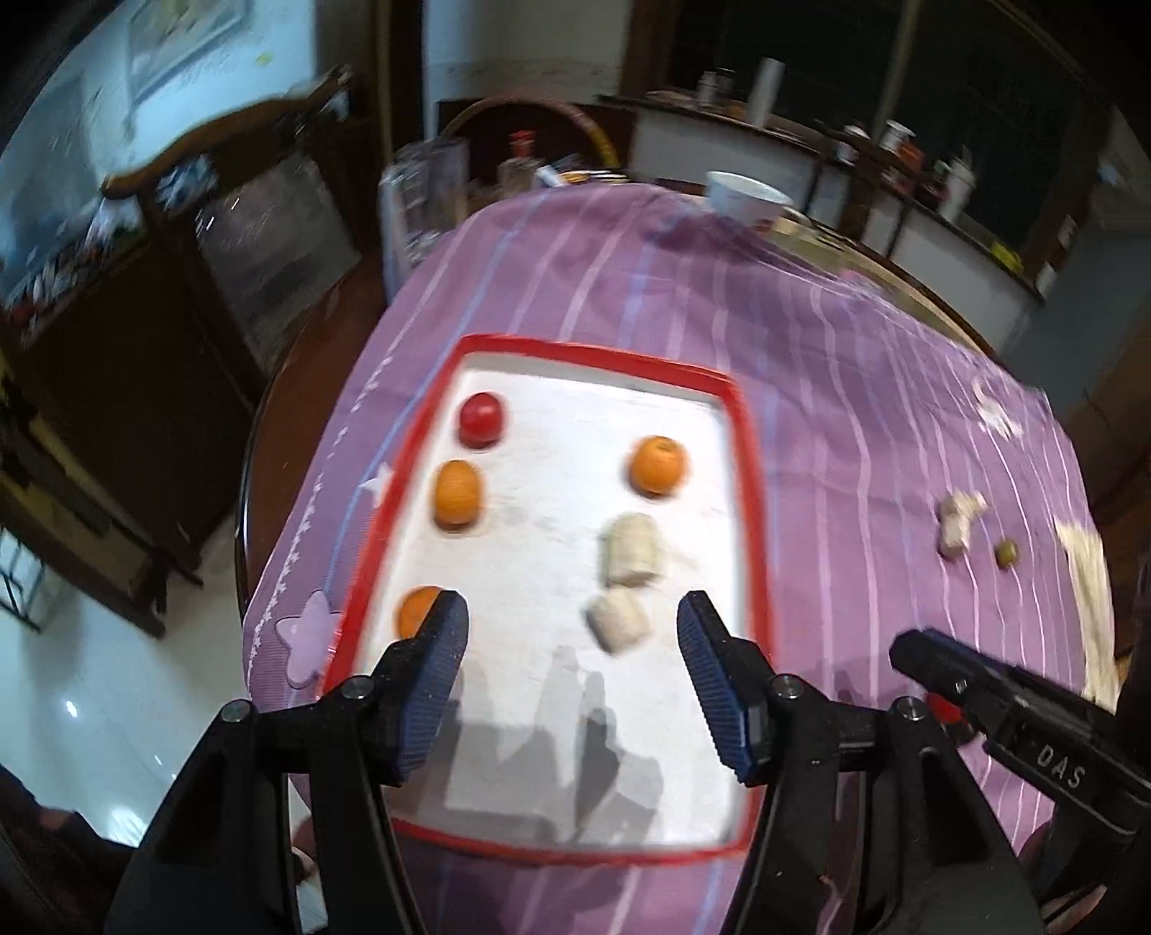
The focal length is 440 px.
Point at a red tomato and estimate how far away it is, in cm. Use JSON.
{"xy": [481, 413], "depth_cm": 26.2}
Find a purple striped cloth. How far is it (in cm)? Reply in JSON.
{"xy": [865, 403], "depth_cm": 34.8}
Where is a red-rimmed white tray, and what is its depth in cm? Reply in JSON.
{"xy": [569, 751], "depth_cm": 18.2}
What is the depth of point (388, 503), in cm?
22.3
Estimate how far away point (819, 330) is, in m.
0.407
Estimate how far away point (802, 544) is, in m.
0.257
